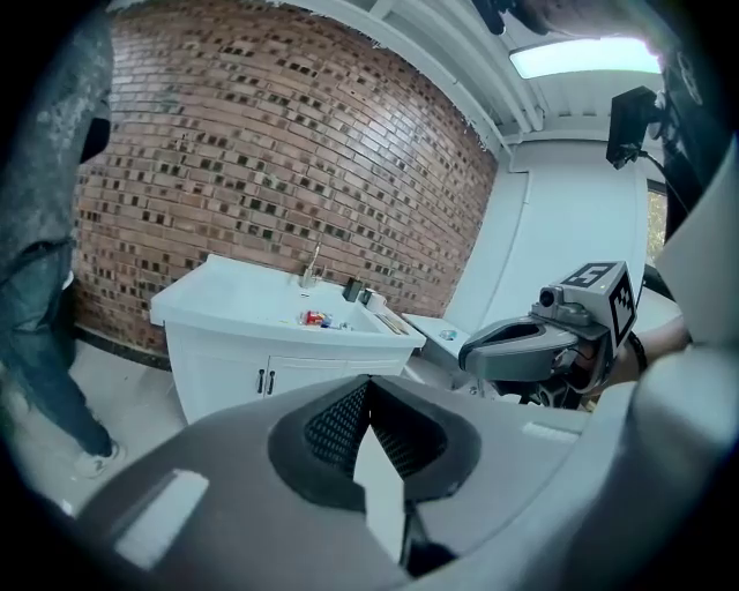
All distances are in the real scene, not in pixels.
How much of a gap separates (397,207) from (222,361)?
1172 mm

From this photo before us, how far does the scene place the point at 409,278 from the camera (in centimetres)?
130.1

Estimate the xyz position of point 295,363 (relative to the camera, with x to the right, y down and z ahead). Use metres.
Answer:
(-0.270, 0.246, 0.570)

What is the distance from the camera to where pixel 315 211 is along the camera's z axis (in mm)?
836

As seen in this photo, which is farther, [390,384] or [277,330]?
[277,330]

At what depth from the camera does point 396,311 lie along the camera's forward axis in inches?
53.90

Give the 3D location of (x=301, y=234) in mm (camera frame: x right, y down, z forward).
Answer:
(-358, -309, 849)

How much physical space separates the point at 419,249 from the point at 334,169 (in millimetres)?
789

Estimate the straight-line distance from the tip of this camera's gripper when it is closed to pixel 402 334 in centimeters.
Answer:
72.0

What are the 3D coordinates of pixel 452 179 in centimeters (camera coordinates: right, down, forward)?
(62.8, -88.9, 113.8)

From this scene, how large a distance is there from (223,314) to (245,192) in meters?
0.627

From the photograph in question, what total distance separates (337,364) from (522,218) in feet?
5.809

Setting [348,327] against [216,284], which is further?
[348,327]

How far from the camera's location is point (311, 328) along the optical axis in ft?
1.689

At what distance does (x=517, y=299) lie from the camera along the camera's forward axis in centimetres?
114.9

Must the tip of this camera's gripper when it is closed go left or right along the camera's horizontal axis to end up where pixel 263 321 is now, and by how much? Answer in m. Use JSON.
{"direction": "left", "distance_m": 0.307}

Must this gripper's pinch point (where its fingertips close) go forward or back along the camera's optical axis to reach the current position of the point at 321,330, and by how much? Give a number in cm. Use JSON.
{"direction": "forward", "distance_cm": 41.9}

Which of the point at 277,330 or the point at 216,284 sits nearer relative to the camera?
the point at 277,330

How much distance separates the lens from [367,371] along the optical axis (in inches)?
29.60

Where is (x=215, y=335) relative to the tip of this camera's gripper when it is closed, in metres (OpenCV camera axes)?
(-0.470, 0.069, 0.301)

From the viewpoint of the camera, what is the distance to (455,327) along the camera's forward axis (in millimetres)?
1574

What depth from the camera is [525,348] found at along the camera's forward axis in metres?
0.098

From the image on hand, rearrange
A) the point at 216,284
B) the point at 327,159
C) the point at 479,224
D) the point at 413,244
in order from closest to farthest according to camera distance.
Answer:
the point at 216,284
the point at 327,159
the point at 413,244
the point at 479,224

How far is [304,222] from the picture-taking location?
830 millimetres

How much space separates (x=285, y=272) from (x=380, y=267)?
0.589 meters

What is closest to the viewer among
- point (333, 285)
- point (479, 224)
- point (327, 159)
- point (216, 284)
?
point (216, 284)

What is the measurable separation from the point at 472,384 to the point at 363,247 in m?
1.089
